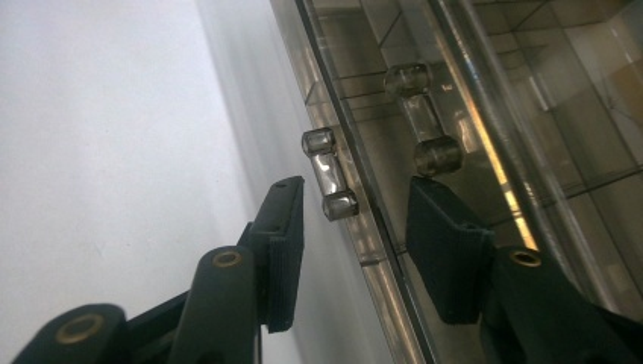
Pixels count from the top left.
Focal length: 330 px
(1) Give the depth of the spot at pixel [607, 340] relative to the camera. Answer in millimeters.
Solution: 47
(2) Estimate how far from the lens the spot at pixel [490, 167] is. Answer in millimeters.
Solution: 87
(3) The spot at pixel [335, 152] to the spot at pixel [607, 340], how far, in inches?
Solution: 3.6
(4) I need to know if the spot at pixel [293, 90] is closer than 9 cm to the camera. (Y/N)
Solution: N.
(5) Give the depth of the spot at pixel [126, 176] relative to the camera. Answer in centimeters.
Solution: 15.4
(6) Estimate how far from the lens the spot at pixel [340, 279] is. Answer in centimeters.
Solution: 16.5
